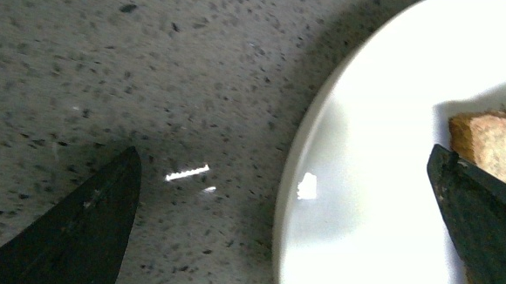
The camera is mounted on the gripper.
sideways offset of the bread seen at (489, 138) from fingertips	3 inches to the right.
